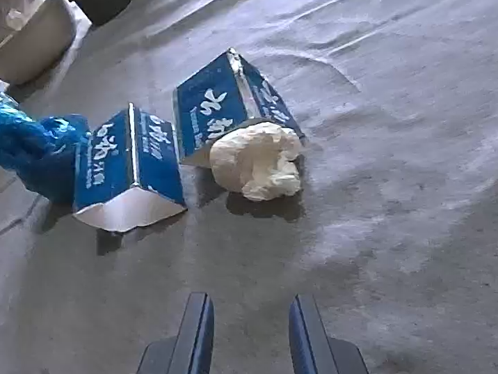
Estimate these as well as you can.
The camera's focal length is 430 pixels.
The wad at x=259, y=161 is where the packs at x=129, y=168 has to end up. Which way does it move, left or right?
right

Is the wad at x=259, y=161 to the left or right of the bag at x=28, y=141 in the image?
right

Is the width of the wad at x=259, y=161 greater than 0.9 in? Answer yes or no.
yes

